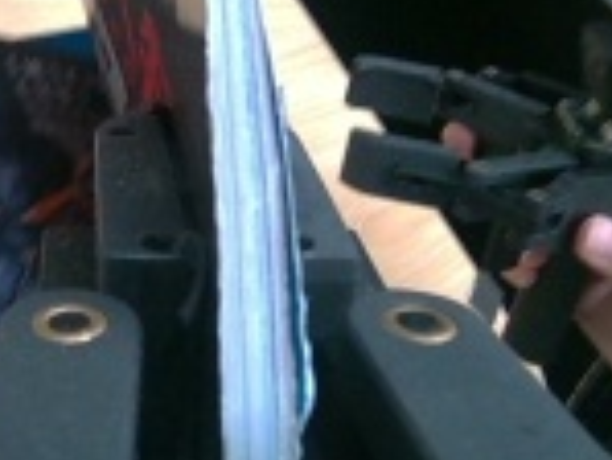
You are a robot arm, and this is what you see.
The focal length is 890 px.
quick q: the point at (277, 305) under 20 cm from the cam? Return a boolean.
True
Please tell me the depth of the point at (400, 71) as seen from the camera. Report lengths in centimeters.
Around 42.5 cm
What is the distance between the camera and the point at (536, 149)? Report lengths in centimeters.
Around 39.2 cm
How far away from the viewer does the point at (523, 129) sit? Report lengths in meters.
Around 0.397 m
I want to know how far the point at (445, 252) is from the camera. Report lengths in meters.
Around 0.606 m
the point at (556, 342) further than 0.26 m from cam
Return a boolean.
True
